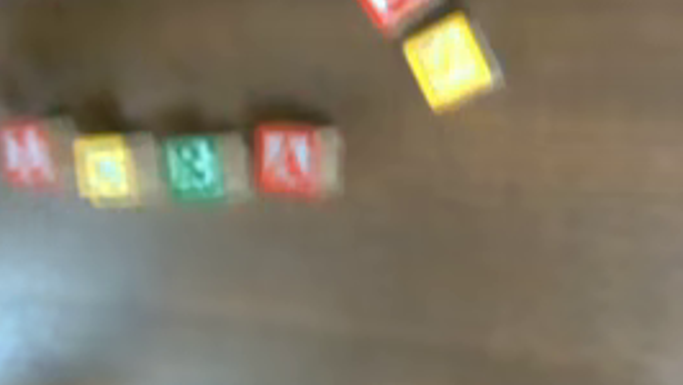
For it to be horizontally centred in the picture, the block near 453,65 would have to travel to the left.
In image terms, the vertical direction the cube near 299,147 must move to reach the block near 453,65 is up.
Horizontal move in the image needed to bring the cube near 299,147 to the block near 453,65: right.
